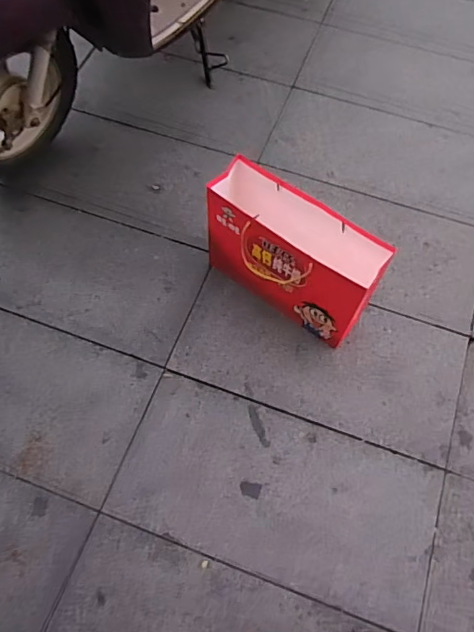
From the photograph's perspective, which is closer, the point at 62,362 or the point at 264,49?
the point at 62,362

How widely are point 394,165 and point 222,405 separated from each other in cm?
76.7

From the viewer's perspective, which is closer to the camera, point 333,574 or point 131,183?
point 333,574

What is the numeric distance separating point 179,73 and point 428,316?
3.293ft

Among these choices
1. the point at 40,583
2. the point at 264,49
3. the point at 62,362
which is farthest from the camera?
the point at 264,49

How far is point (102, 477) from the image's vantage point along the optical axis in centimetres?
93.2

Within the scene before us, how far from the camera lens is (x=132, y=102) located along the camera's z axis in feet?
4.59

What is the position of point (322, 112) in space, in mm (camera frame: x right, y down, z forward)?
(230, -545, 1344)

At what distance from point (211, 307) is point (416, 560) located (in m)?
0.62

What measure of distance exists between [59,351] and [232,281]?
0.39m

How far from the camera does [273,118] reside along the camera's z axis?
1.32 meters

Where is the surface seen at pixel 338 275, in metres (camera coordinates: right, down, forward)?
(0.174, -0.068, 0.857)

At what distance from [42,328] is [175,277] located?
303 millimetres

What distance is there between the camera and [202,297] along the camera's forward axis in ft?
3.62

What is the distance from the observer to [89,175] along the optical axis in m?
1.22

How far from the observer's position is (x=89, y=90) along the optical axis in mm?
1338

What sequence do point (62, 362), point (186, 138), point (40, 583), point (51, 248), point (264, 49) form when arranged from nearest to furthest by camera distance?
point (40, 583)
point (62, 362)
point (51, 248)
point (186, 138)
point (264, 49)

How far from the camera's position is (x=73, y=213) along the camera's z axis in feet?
3.86

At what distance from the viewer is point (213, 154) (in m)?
1.26

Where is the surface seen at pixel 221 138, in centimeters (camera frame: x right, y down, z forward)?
(-4.0, -45.8, 129.1)

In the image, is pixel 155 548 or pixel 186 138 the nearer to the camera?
pixel 155 548

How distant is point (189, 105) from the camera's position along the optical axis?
1353 millimetres

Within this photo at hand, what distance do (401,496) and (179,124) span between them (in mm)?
1021
